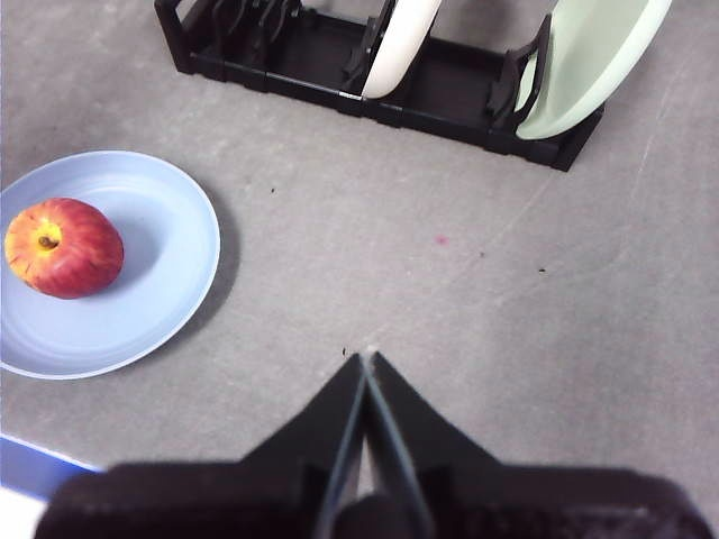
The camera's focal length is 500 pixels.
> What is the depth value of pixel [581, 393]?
400 mm.
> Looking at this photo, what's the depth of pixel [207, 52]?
505 mm.
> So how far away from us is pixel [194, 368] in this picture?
392 mm.
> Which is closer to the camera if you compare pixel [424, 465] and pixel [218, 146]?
Pixel [424, 465].
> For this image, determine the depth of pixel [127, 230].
441 mm.
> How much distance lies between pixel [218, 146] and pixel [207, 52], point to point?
101 mm.
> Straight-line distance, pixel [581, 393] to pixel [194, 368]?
302 mm.
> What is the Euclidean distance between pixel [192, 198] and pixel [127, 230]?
66 mm.
